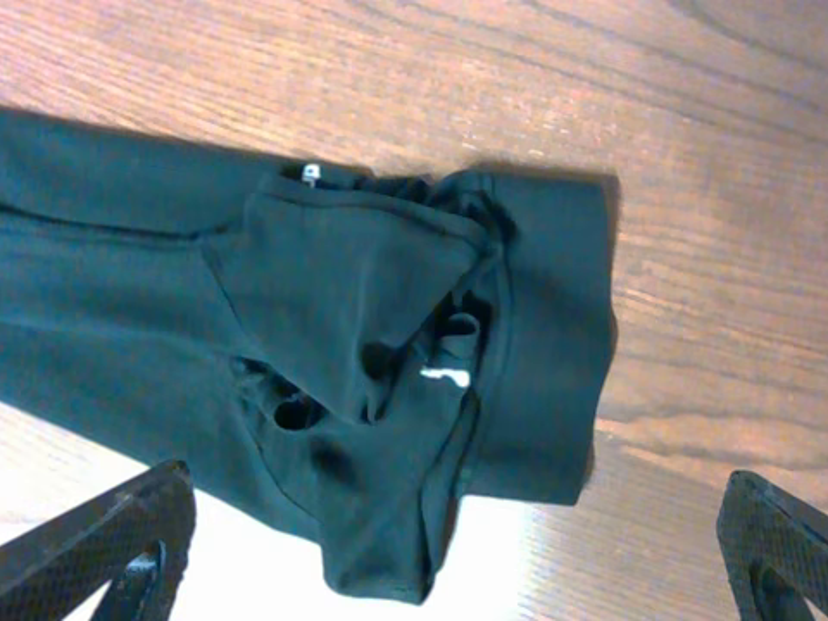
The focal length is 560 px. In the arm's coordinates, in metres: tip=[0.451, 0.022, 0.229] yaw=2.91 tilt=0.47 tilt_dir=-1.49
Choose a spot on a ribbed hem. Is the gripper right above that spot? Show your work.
Ribbed hem: pixel (549, 356)
Where the gripper would land: (520, 378)
Offset right in the image ≈ 0.016 m
Offset up in the image ≈ 0.013 m
Image right, in the arm's axes = (cos(yaw), sin(yaw)) = (cos(2.91), sin(2.91)) = (-0.973, 0.230)
Image up, in the arm's axes = (-sin(yaw), cos(yaw)) = (-0.230, -0.973)
Move = offset right × image right + offset up × image up = 0.016 × (-0.973, 0.230) + 0.013 × (-0.230, -0.973) = (-0.019, -0.009) m
Goal = tip + move = (0.451, 0.022) + (-0.019, -0.009) = (0.432, 0.013) m
Distance to move = √((-0.019)² + (-0.009)²) = 0.021 m
Lined up (within 0.02 m)? 0.021 ≥ 0.02, so no
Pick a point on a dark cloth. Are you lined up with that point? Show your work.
Dark cloth: pixel (238, 316)
Where the gripper would land: (520, 378)
Offset right in the image ≈ -0.160 m
Offset up in the image ≈ 0.034 m
Image right, in the arm's axes = (cos(yaw), sin(yaw)) = (cos(2.91), sin(2.91)) = (-0.973, 0.230)
Image up, in the arm's axes = (-sin(yaw), cos(yaw)) = (-0.230, -0.973)
Move = offset right × image right + offset up × image up = -0.160 × (-0.973, 0.230) + 0.034 × (-0.230, -0.973) = (0.148, -0.070) m
Goal = tip + move = (0.451, 0.022) + (0.148, -0.070) = (0.599, -0.048) m
Distance to move = √(0.148² + (-0.070)²) = 0.164 m
Lined up (within 0.02 m)? 0.164 ≥ 0.02, so no
